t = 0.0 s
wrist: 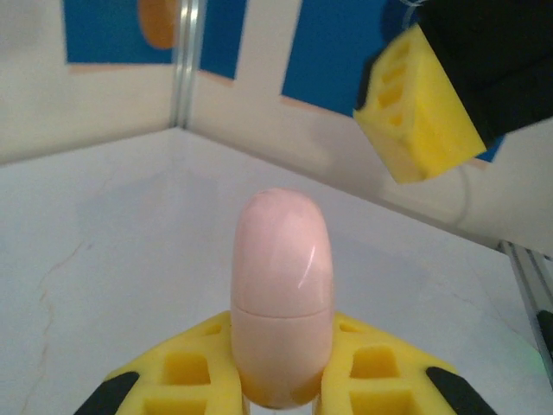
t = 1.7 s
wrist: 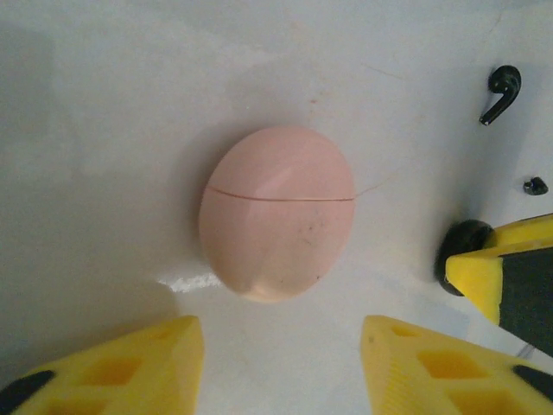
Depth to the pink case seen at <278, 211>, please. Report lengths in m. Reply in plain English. In camera coordinates, the pink case seen at <278, 211> has a depth of 0.082 meters.
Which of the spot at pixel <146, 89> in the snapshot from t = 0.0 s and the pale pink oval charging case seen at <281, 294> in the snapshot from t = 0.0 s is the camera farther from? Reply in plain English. Of the spot at pixel <146, 89> in the snapshot from t = 0.0 s and the pale pink oval charging case seen at <281, 294> in the snapshot from t = 0.0 s, the one farther from the camera is the spot at pixel <146, 89> in the snapshot from t = 0.0 s.
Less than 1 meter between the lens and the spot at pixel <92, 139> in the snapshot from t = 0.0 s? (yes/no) yes
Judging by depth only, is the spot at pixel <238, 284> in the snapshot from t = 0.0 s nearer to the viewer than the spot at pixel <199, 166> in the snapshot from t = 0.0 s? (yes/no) yes
